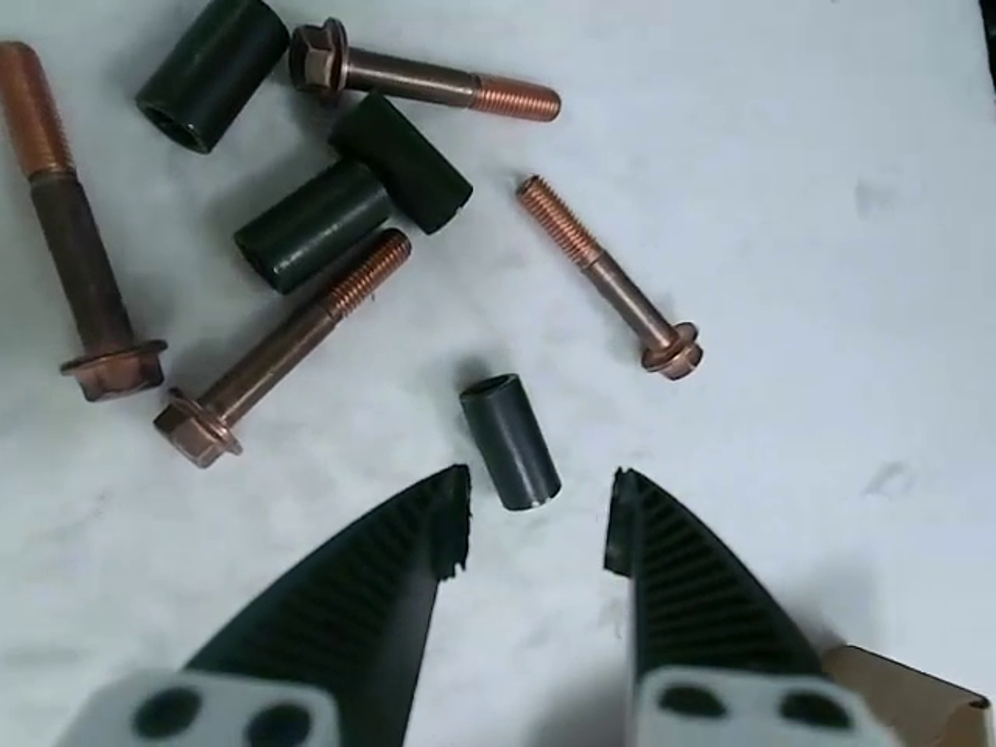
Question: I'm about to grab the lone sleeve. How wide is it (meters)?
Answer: 0.017 m

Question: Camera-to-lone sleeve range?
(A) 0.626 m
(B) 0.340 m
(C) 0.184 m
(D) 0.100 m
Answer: (C)

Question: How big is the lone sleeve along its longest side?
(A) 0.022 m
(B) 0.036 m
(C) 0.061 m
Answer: (B)

